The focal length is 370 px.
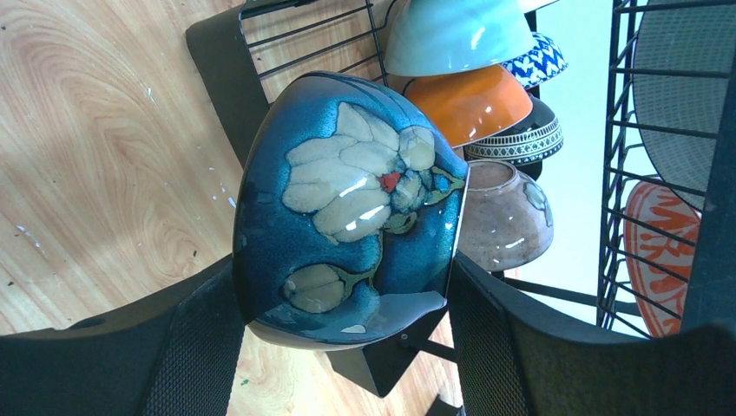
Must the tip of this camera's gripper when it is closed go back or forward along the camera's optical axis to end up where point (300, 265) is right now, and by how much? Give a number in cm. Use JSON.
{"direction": "back", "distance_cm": 3.5}

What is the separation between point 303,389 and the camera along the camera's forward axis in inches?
12.48

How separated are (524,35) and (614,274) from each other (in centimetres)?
17.7

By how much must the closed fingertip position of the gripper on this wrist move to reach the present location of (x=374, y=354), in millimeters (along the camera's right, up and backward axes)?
(14, -111, -175)

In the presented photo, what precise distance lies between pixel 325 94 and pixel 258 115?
0.074 metres

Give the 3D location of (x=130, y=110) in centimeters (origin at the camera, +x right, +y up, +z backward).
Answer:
(-12.1, 4.9, -19.1)

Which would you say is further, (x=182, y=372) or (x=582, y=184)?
(x=582, y=184)

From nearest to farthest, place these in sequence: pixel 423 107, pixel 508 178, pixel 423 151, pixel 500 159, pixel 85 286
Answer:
pixel 423 151
pixel 85 286
pixel 423 107
pixel 508 178
pixel 500 159

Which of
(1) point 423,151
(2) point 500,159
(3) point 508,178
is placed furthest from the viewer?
(2) point 500,159

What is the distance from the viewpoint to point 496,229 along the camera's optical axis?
0.325m

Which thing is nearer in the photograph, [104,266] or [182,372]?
[182,372]

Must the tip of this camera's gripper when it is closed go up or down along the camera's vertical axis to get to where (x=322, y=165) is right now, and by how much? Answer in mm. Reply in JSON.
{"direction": "up", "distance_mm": 32}

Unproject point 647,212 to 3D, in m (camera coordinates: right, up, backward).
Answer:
(0.180, -0.004, -0.235)

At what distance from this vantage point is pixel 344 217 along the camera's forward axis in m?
0.113

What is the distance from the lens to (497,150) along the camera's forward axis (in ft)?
1.346

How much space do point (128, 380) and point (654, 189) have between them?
0.270 m

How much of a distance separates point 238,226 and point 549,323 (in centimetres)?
8.9

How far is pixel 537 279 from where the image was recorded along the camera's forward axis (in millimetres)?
782

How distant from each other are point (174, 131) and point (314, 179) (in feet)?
0.455

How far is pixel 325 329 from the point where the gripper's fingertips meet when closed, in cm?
3.3

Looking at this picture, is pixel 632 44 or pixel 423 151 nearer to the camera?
pixel 423 151

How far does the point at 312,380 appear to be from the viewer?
0.326m

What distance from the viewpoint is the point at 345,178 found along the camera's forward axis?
11.4 centimetres

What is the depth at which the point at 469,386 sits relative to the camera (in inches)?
4.33

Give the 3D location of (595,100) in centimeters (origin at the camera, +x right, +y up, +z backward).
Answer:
(33.7, 15.3, -53.9)

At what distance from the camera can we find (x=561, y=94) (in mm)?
562

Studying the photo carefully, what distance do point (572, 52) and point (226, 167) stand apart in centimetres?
51.5
